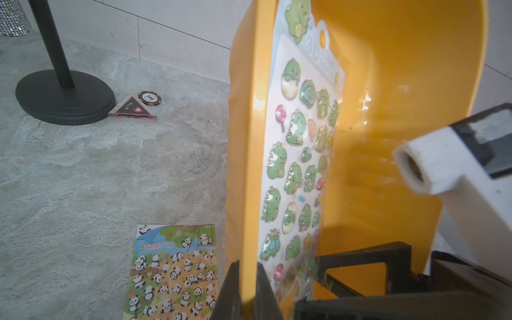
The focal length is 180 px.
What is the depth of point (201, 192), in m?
0.268
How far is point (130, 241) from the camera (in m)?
0.201
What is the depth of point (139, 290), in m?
0.180
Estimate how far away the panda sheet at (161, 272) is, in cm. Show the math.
Actual size: about 9.1 cm
Opposite edges: (130, 272), (217, 272)
Apparent size = 217 - 130 = 87 px
Depth = focal length * actual size / apparent size = 180 * 9.1 / 87 = 18.8 cm
